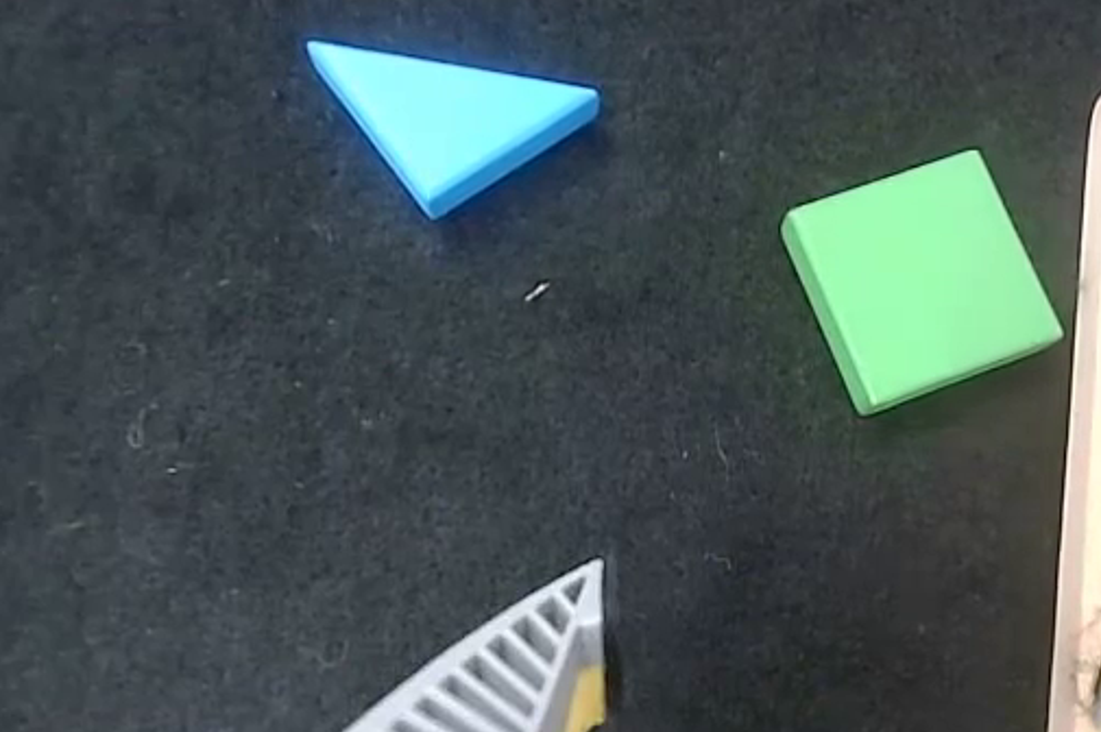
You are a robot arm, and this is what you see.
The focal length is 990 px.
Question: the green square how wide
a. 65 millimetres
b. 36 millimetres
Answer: b.

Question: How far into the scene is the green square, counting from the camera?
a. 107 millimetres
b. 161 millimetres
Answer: b.

